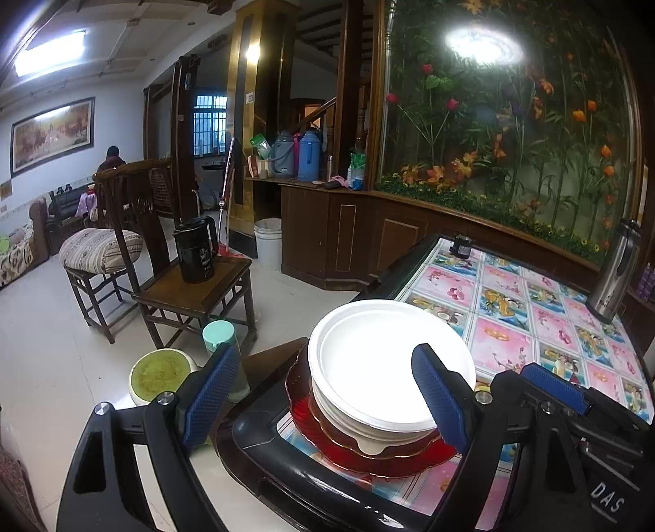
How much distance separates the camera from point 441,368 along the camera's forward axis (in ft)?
0.29

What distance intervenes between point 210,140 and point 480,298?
507.8 centimetres

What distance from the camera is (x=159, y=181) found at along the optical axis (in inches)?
119.11

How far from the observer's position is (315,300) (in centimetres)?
166.3

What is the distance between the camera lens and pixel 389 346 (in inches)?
8.81

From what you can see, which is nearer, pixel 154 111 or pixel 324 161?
pixel 324 161

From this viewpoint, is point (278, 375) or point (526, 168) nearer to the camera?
point (278, 375)

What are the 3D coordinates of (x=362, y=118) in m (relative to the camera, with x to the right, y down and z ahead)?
(0.258, -1.069, 1.442)

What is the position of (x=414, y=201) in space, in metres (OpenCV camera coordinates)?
(0.516, -0.434, 1.340)

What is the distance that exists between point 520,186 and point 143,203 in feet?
6.07

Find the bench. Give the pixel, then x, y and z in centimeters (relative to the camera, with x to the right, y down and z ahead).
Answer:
[532, 311], at (46.3, 7.6, 41.8)

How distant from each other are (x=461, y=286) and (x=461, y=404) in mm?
504

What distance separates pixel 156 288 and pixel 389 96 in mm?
1603

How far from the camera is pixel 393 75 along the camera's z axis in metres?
1.13

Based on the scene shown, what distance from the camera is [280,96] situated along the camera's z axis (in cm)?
171.1

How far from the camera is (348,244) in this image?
1653mm

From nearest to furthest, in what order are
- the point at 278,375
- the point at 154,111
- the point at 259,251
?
the point at 278,375 < the point at 259,251 < the point at 154,111

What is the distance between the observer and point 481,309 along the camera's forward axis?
16.54 inches
